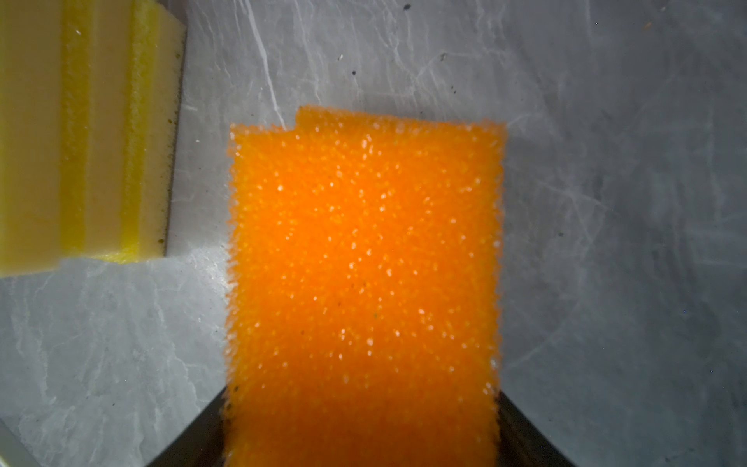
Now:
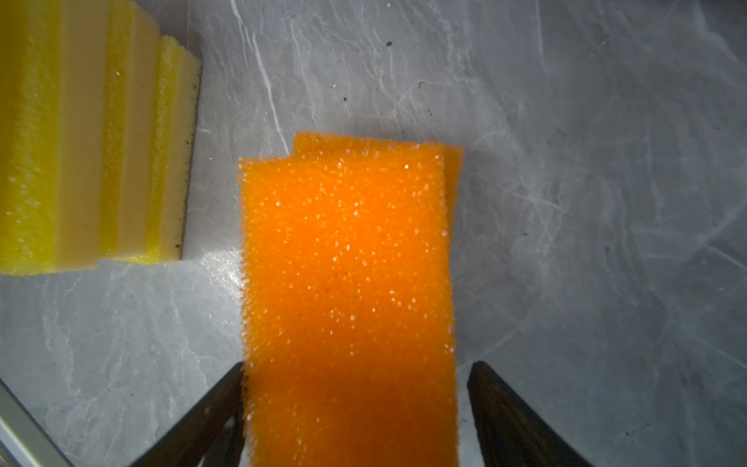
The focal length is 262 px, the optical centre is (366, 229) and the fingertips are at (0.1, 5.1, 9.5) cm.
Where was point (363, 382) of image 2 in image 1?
[378, 422]
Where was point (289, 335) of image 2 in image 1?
[287, 357]
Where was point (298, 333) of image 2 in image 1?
[298, 355]
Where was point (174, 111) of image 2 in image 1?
[152, 83]
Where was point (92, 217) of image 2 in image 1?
[49, 209]
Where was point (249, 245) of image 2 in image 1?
[240, 239]
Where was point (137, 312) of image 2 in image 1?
[117, 314]
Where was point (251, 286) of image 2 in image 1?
[240, 291]
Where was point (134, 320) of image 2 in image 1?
[114, 323]
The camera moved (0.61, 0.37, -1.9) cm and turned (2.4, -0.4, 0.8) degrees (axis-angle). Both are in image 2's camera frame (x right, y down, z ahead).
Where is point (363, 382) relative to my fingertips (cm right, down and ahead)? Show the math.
Match in image 1: (378, 422)
Lens distortion: small
Without the rotation = (378, 422) rotated by (-2.4, 0.4, -0.8) degrees = (383, 439)
Disparity in y = 439 - 382 = 57 px
Pixels from centre = 439 - 229 = 210 px
Depth = (focal length × move down - pixels from centre × move ahead) / disparity = (262 × 0.37 - 210 × (-1.9)) / 57 = (96.94 - (-399)) / 57 = 495.94 / 57 = 8.7 cm
Right of the camera ≈ -0.1 cm
Down from the camera ≈ 4.8 cm
From the fingertips = (right, down, depth) - fingertips = (-0.1, 4.8, 8.7) - (0.1, 5.1, 9.5) = (-0.2, -0.3, -0.8) cm
Between the fingers? yes
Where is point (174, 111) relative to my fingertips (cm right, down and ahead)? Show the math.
Match in image 1: (152, 83)
Lens distortion: small
Without the rotation = (152, 83) rotated by (-2.4, 0.4, -0.8) degrees = (158, 101)
Disparity in x = 158 - 174 = -16 px
Pixels from centre = 158 - 366 = -208 px
Depth = (focal length × move right - pixels from centre × move ahead) / disparity = (262 × 0.61 - (-208) × (-1.9)) / (-16) = (159.82 - 395.2) / (-16) = -235.38 / (-16) = 14.7 cm
Right of the camera ≈ -10.8 cm
Down from the camera ≈ -6.2 cm
From the fingertips = (right, down, depth) - fingertips = (-10.8, -6.2, 14.7) - (0.1, 5.1, 9.5) = (-10.9, -11.3, 5.2) cm
Between the fingers? no
